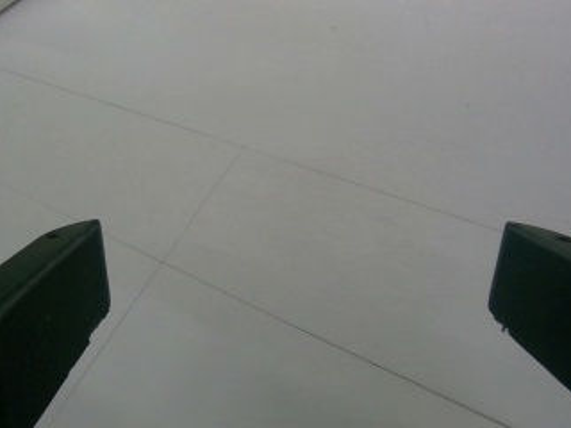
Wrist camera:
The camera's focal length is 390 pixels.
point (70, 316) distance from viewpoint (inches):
2.8
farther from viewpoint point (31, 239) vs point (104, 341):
point (31, 239)
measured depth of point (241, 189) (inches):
9.4
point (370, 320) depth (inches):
7.5
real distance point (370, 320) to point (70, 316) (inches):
5.8
